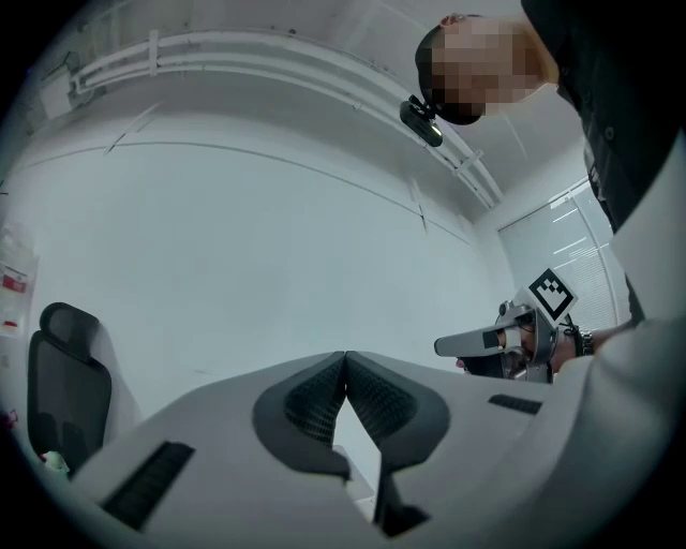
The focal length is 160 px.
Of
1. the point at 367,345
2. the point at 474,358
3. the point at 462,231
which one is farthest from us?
the point at 462,231

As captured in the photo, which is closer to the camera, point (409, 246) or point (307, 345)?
point (307, 345)

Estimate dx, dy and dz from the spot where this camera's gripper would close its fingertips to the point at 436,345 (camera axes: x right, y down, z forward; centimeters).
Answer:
(11.6, 4.2, 7.6)

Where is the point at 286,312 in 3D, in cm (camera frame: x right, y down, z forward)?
(-20.9, 14.4, 57.4)

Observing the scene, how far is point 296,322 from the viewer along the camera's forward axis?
1.893 ft

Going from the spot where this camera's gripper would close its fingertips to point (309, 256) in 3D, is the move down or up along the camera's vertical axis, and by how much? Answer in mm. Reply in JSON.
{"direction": "up", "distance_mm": 128}

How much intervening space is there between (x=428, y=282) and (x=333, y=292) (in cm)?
66.3

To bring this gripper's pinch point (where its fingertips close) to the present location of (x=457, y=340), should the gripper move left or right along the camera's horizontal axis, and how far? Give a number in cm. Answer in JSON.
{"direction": "right", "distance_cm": 13.3}

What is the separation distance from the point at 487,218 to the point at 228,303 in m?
2.81

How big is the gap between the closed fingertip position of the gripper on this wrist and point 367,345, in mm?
615

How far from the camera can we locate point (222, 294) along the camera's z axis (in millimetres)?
495

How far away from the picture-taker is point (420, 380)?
2.47 inches

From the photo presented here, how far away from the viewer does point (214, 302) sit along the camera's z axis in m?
0.47

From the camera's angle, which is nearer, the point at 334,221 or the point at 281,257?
the point at 281,257

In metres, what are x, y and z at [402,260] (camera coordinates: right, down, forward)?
(0.358, -0.084, 0.939)

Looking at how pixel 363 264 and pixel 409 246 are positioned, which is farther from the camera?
pixel 409 246

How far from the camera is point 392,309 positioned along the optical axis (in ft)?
2.58

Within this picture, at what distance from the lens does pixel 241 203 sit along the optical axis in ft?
2.06

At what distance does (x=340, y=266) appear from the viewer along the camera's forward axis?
73.9 cm

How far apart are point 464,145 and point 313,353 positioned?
6.526 feet

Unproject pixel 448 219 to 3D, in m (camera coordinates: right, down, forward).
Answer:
(1.129, -0.586, 1.505)

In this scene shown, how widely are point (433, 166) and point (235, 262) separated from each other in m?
2.54

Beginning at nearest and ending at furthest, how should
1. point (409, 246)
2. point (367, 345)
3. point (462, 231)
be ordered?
point (367, 345) → point (409, 246) → point (462, 231)

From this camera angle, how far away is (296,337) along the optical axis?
558mm

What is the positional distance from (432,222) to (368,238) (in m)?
0.82

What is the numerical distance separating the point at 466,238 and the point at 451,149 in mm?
974

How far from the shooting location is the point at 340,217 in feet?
2.76
